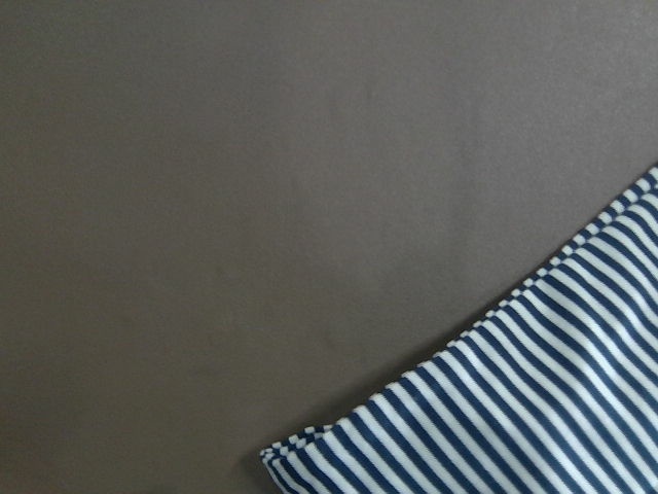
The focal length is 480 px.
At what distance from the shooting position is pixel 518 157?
0.170 meters

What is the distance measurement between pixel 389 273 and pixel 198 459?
0.091 m

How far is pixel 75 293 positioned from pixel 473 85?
15.4cm

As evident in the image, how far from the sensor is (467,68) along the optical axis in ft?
0.554

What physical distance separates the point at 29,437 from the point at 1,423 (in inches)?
0.40

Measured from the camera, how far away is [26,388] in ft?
0.520

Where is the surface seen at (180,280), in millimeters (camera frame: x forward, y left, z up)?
(162, 50, -10)

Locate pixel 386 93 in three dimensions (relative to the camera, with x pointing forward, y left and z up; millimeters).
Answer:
(167, -20, 55)

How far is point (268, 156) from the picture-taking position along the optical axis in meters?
0.164

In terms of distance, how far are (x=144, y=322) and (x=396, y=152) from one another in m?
0.104

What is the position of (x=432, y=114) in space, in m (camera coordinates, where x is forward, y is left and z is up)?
(0.168, -0.036, 0.047)

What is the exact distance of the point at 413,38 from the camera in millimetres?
167

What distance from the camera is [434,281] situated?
16.8cm

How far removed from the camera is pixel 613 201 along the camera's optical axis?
6.79 inches

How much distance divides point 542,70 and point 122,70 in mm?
146

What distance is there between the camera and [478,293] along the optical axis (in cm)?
16.9

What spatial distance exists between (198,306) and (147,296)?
0.057 ft

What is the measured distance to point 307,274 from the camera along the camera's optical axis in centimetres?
16.5
